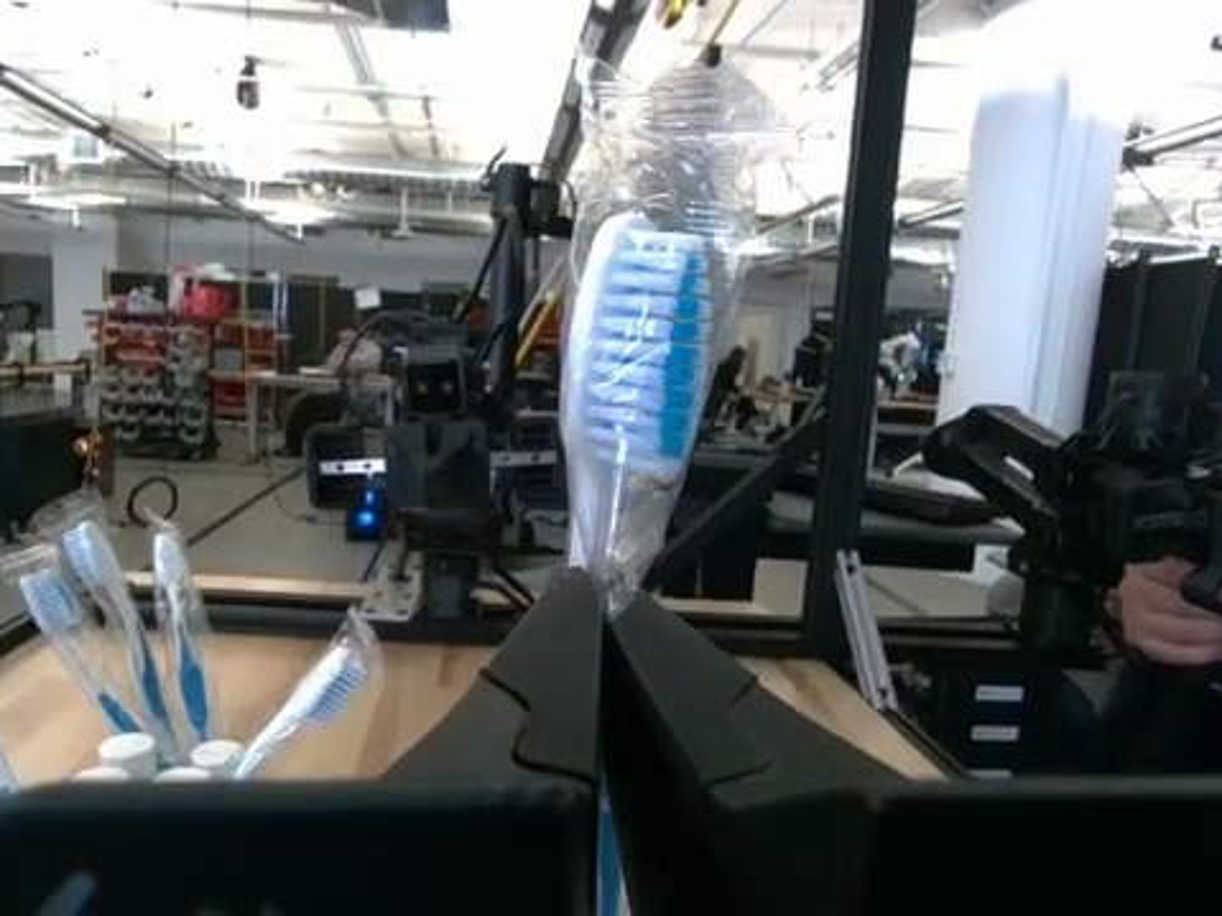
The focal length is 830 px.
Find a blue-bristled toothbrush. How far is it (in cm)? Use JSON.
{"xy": [88, 549], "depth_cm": 38.7}
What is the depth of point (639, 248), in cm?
10.7
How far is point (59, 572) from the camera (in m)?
0.382
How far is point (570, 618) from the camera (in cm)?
9.1
